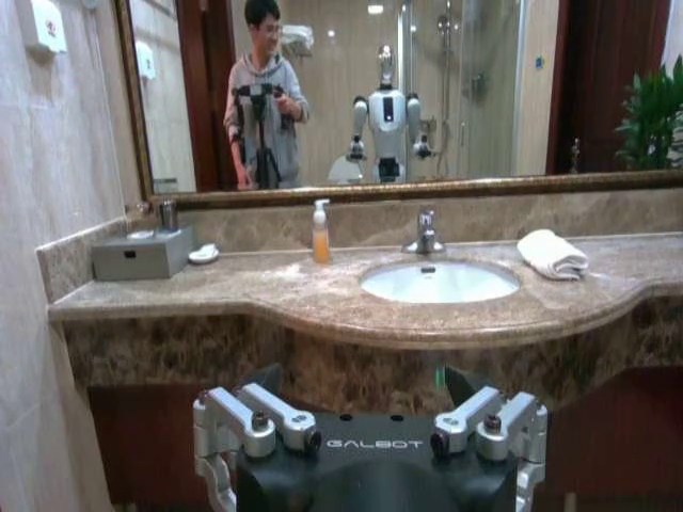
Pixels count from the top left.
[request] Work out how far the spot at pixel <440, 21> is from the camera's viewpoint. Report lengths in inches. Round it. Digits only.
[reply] 132
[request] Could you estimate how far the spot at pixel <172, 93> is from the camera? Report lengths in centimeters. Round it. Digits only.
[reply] 166
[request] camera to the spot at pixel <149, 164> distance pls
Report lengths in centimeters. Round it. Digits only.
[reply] 126
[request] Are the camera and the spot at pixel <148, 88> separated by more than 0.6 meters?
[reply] Yes.
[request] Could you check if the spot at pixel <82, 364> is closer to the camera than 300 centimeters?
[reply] Yes.
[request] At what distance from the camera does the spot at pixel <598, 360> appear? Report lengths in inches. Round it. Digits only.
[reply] 35
